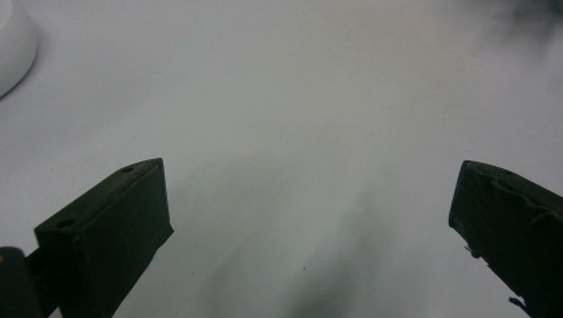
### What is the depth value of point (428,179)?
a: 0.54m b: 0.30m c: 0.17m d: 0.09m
c

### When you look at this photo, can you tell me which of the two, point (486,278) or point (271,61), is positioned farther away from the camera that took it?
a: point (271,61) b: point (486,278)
a

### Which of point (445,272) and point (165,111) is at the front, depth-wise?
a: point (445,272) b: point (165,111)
a

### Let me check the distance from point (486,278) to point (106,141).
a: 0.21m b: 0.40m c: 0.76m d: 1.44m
a

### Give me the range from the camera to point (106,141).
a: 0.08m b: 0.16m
b

